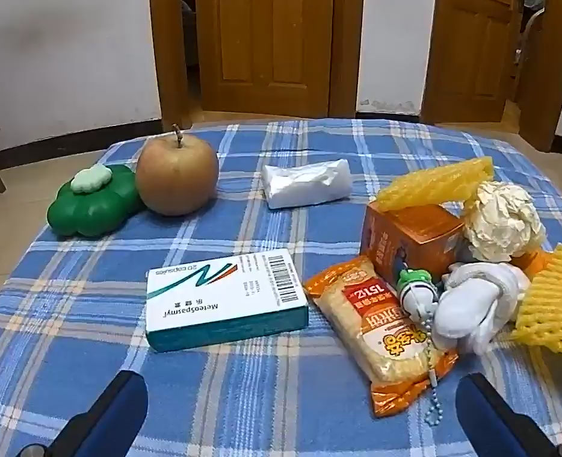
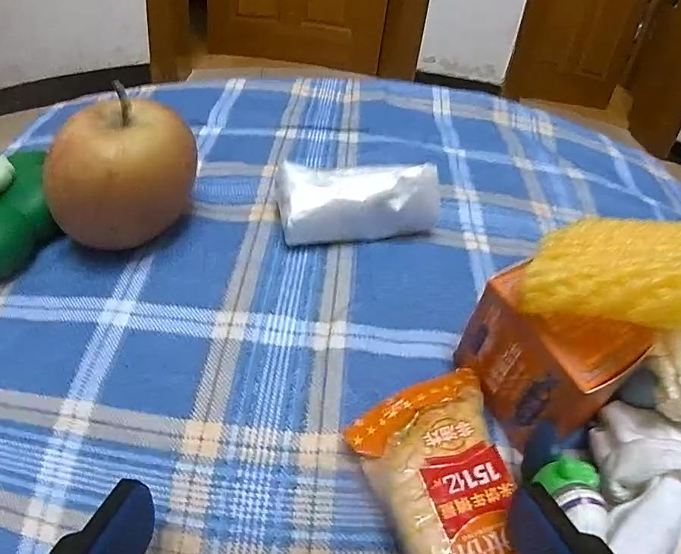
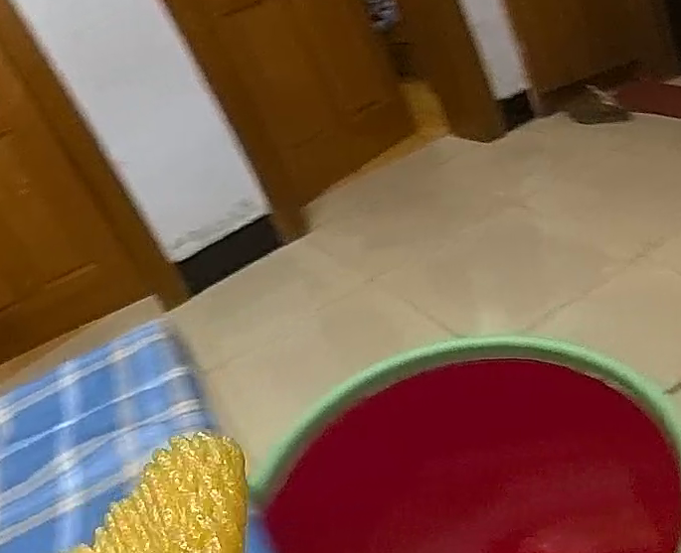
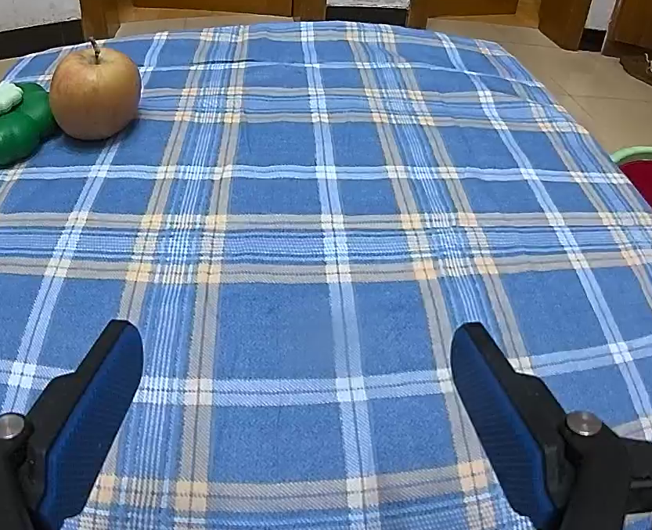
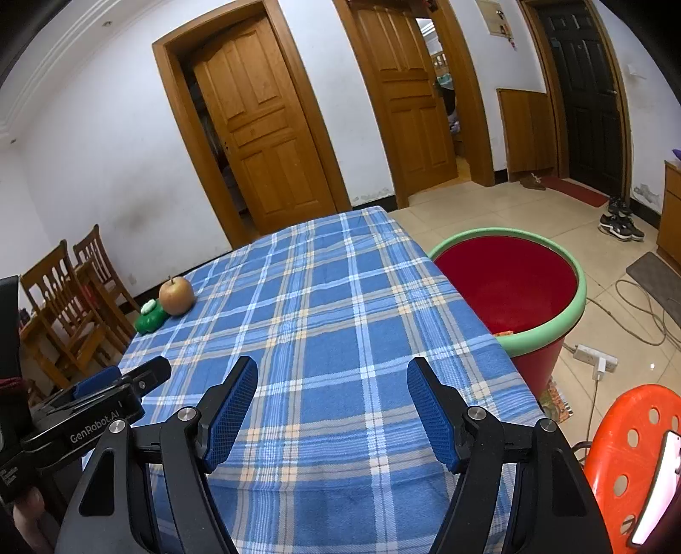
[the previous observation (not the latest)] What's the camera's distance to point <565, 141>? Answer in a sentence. The picture puts point <565, 141> at a depth of 365 millimeters.
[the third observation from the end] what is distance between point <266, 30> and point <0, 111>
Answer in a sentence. Measured point to point, point <266, 30> and point <0, 111> are 953 millimeters apart.
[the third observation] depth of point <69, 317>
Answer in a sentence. The z-distance from the camera to point <69, 317> is 2064 millimeters.
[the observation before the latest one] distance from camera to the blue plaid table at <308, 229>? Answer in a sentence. The distance from the camera to the blue plaid table at <308, 229> is 271 millimeters.
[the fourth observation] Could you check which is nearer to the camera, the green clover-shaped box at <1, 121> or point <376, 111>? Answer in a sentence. Between the green clover-shaped box at <1, 121> and point <376, 111>, the one more in the foreground is the green clover-shaped box at <1, 121>.
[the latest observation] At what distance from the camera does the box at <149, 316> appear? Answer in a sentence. The depth of the box at <149, 316> is 405 millimeters.
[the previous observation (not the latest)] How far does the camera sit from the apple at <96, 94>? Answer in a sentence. Looking through the camera, the apple at <96, 94> is about 278 millimeters away.
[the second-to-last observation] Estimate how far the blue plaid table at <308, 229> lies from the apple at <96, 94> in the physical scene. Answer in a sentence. A straight line from the apple at <96, 94> to the blue plaid table at <308, 229> would be 168 millimeters long.
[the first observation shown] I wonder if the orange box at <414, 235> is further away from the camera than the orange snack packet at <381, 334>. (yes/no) Yes.
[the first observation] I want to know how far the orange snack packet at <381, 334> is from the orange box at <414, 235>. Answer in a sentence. The straight-line distance between the orange snack packet at <381, 334> and the orange box at <414, 235> is 63 millimeters.
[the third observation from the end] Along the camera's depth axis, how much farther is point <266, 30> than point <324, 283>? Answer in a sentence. Taking point <324, 283> as the reference, point <266, 30> is farther away by 399 millimeters.
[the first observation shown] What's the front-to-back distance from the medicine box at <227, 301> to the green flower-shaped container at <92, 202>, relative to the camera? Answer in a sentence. Relative to the medicine box at <227, 301>, the green flower-shaped container at <92, 202> is further back by 81 millimeters.
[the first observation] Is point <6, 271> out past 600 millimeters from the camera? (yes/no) Yes.
